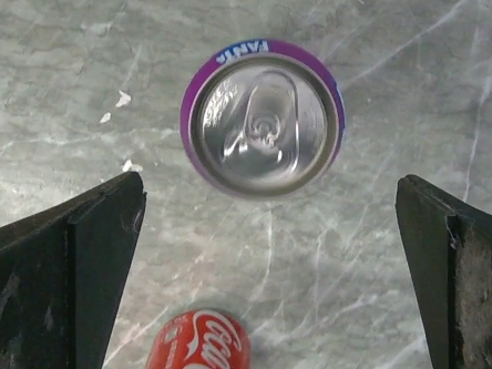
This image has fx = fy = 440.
Q: Can you estimate how wide the purple Fanta can seen at (262,114) actually is?
A: 6.0 centimeters.
Q: Pick the farther one: the purple Fanta can seen at (262,114) or the red cola can seen at (201,354).
A: The red cola can.
